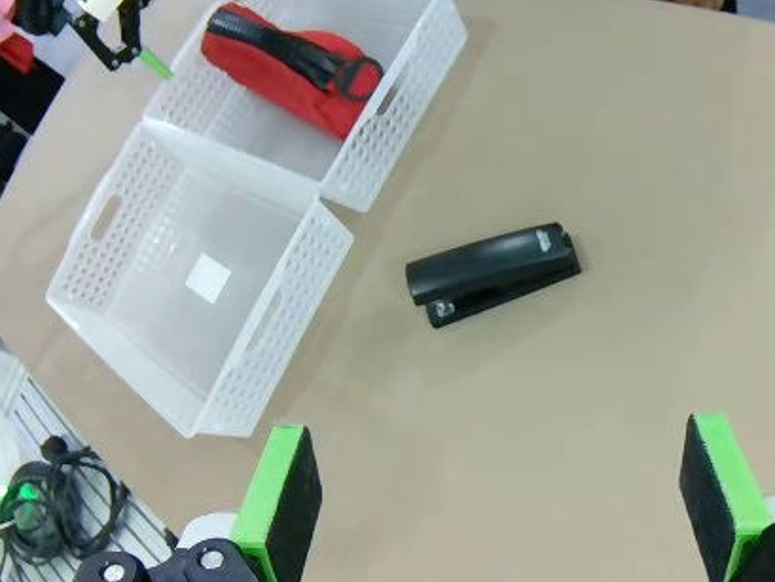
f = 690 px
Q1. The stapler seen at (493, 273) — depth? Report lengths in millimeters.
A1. 463

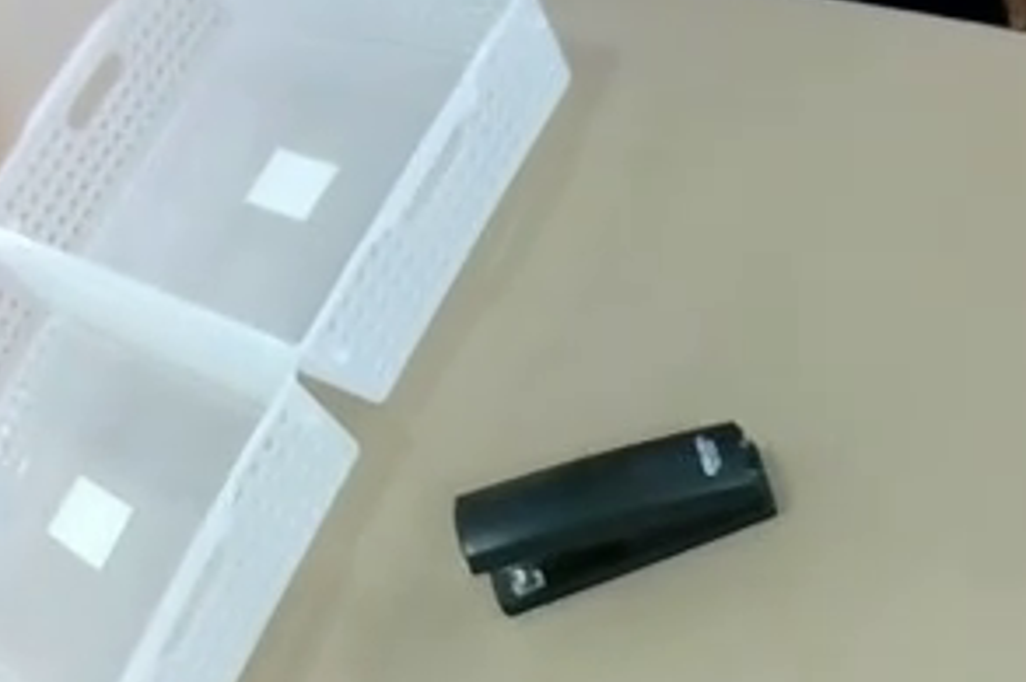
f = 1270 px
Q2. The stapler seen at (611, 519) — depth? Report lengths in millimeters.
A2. 464

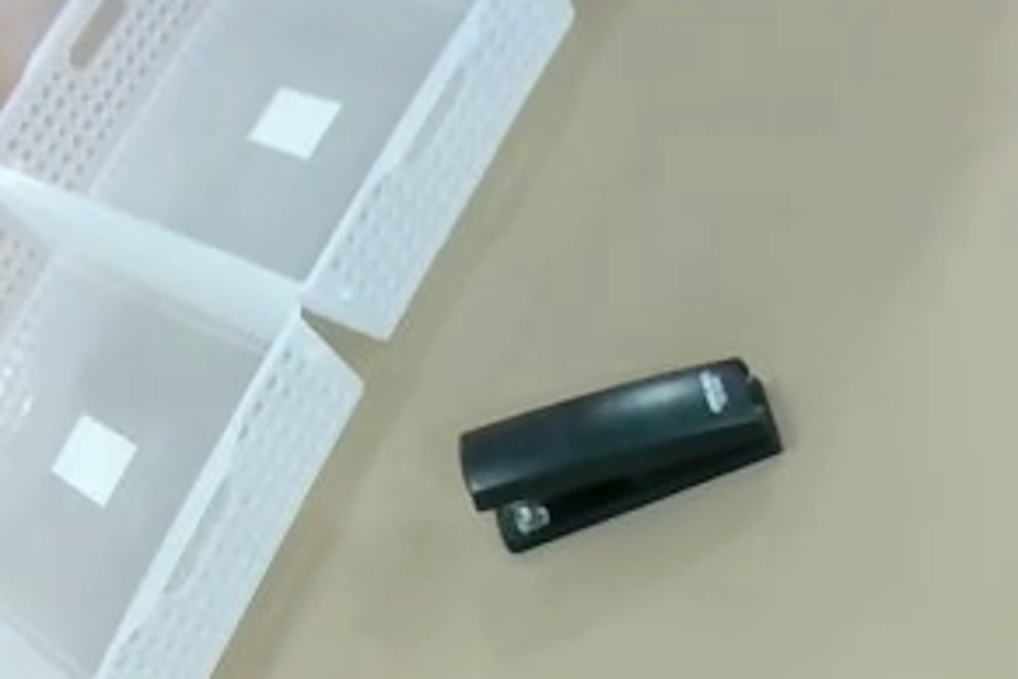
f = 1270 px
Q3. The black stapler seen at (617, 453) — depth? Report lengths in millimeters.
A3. 464

